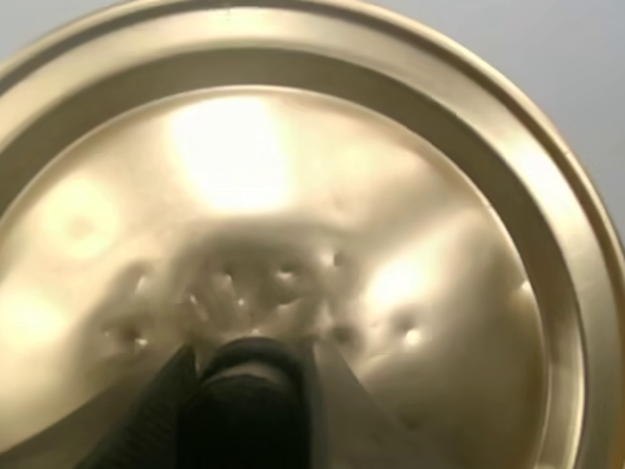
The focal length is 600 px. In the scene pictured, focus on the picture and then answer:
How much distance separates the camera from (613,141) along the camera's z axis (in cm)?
42.7

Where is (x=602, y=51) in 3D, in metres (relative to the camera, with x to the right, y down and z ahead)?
(0.195, -0.123, 0.399)

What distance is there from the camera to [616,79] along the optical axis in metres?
0.410

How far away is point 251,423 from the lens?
0.370ft

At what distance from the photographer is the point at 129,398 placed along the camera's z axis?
99 mm

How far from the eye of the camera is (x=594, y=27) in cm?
39.2

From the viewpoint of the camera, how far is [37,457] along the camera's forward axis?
3.03 inches

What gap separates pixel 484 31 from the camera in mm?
376

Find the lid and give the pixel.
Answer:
[279,167]

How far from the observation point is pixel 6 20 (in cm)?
31.8
